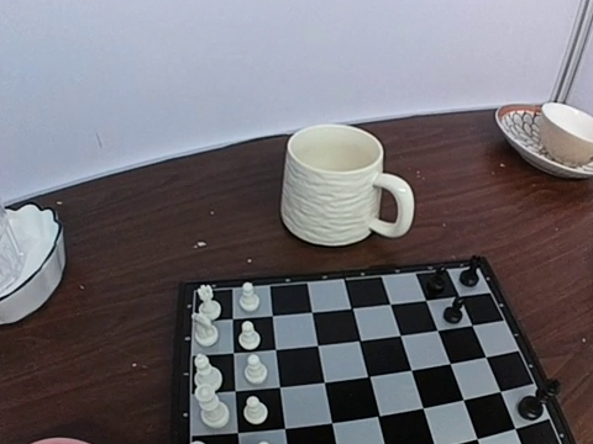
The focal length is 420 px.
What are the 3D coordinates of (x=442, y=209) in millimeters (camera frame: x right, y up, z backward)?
(165, 16, -451)

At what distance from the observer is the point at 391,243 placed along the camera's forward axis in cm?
40.8

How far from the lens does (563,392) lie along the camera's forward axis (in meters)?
0.271

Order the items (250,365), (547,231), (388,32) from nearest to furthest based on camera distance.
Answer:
1. (250,365)
2. (547,231)
3. (388,32)

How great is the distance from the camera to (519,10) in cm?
60.1

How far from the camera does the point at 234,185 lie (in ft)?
1.587

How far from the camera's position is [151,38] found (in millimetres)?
456

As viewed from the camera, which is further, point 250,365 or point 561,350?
point 561,350

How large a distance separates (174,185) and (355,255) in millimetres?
236

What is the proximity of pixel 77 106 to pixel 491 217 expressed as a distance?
1.715 ft

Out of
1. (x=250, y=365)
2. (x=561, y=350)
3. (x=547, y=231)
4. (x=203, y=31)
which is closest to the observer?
(x=250, y=365)

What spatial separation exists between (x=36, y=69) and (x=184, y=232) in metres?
0.281

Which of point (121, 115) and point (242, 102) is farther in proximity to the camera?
point (242, 102)

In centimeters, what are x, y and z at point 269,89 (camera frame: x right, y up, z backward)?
(-3.9, 18.3, -55.6)

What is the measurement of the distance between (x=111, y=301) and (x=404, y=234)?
295 millimetres

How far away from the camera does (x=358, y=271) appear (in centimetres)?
35.8

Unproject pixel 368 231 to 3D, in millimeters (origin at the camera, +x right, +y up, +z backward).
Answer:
(71, -9, -404)

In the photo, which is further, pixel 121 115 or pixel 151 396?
pixel 121 115

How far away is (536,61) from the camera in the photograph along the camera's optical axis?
68.6 cm

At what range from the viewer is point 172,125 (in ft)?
1.762

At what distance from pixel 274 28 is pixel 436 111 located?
0.330 meters

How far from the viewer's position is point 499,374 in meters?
0.273

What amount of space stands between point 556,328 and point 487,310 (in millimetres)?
79
